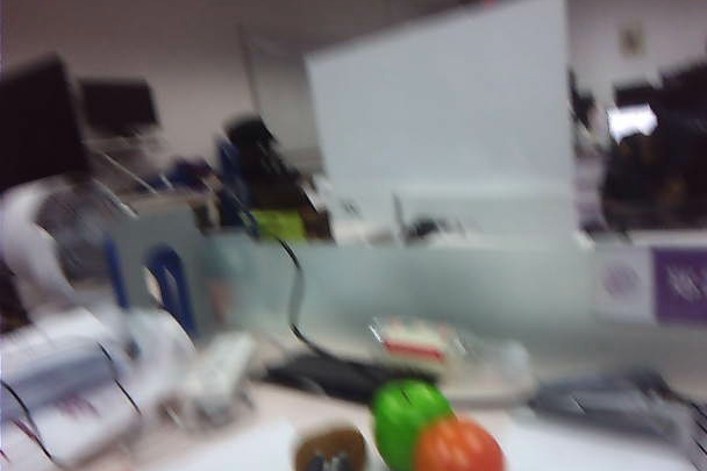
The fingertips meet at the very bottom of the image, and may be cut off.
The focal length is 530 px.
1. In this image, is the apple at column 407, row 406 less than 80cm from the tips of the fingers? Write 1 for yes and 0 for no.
1
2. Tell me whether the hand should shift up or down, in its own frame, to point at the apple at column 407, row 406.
down
